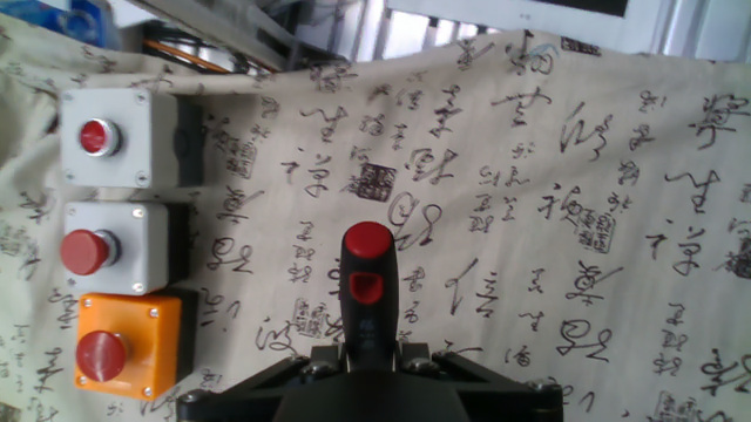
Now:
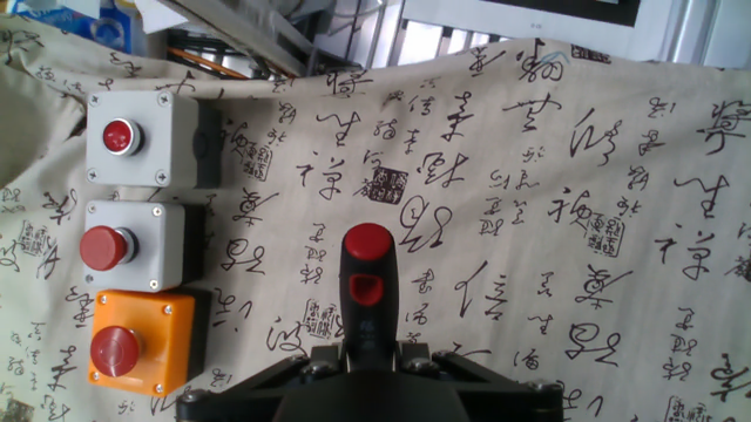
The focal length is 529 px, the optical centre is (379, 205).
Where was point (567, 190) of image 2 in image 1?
[557, 186]
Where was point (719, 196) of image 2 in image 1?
[710, 191]
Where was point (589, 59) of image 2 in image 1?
[579, 51]
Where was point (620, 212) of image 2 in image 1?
[610, 208]
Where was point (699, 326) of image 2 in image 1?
[690, 321]
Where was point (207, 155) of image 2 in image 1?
[188, 153]
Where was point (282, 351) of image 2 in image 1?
[272, 350]
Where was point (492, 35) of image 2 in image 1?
[480, 26]
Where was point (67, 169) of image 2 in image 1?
[43, 168]
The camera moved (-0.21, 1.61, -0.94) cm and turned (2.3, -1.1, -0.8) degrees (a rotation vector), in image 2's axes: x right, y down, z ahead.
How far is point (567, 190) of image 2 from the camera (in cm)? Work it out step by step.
In image 1: (557, 186)
Lens distortion: small
Corrected for the turn = (557, 186) rotated by (-2.3, 1.1, 0.8) degrees = (568, 210)
Parallax in y = 210 - 190 = 20 px
Pixels from centre = 210 - 205 = 5 px
Depth = (focal length * move down - pixels from centre * move ahead) / parallax = (529 * 1.61 - 5 * (-0.94)) / 20 = (851.69 - (-4.7)) / 20 = 856.39 / 20 = 42.8 cm
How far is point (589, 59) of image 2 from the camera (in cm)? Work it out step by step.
In image 1: (579, 51)
Lens distortion: small
Corrected for the turn = (579, 51) rotated by (-2.3, 1.1, 0.8) degrees = (590, 76)
Parallax in y = 76 - 59 = 17 px
Pixels from centre = 76 - 205 = -129 px
Depth = (focal length * move down - pixels from centre * move ahead) / parallax = (529 * 1.61 - (-129) * (-0.94)) / 17 = (851.69 - 121.26) / 17 = 730.43 / 17 = 43.0 cm
